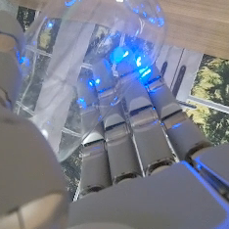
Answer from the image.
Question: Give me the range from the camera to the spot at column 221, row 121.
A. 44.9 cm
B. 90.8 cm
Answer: A

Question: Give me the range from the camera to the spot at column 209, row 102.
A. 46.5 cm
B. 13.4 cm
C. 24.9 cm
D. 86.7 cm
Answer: A

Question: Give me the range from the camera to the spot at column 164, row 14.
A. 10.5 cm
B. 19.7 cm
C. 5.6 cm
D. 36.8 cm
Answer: D

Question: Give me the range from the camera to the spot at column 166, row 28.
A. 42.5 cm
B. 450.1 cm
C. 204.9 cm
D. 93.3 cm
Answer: A

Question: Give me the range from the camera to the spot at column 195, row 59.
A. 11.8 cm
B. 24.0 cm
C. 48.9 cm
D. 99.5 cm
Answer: C

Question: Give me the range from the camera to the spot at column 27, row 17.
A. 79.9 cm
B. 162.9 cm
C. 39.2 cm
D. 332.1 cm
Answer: A

